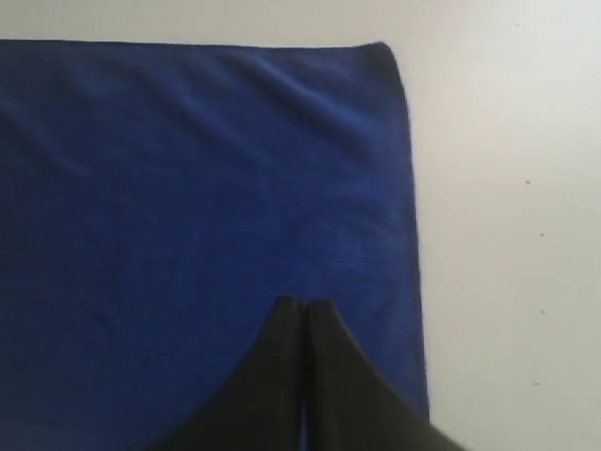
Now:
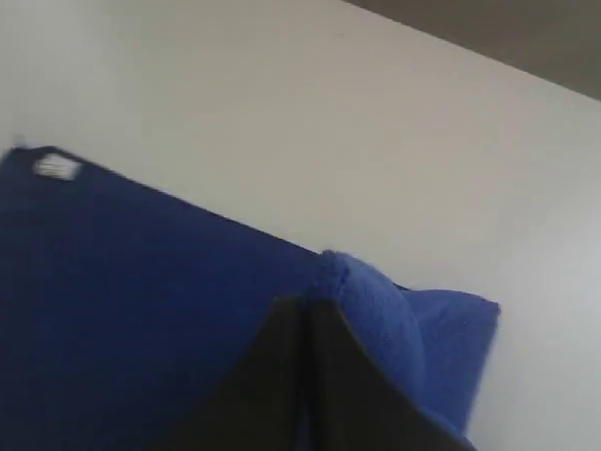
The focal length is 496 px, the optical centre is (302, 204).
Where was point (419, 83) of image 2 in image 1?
out of view
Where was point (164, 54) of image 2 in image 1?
out of view
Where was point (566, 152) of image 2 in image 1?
out of view
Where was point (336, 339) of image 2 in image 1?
on the gripper
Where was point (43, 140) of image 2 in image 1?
out of view
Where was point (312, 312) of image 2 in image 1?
on the gripper
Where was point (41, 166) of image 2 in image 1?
out of view
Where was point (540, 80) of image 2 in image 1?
out of view
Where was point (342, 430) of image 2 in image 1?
on the gripper
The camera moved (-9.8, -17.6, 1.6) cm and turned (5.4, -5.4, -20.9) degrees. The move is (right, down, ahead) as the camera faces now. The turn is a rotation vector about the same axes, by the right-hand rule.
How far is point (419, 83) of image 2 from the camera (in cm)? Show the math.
In image 1: out of view, so can't triangulate
Estimated depth: about 45.5 cm
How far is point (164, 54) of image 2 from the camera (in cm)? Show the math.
In image 1: out of view, so can't triangulate
Estimated depth: about 44.9 cm
